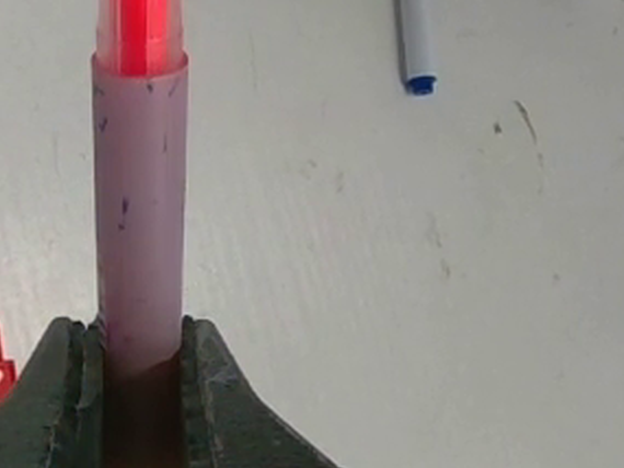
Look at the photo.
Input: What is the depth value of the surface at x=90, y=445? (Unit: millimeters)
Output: Approximately 95 millimeters
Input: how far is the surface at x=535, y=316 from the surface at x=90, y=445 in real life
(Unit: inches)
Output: Approximately 11.4 inches
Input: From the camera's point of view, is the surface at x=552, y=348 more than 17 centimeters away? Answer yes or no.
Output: Yes
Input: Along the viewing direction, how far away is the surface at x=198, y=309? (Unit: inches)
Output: Approximately 11.1 inches
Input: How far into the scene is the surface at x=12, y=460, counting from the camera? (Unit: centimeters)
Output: Approximately 8.4 centimeters
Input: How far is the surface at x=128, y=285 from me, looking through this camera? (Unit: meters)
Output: Approximately 0.117 meters
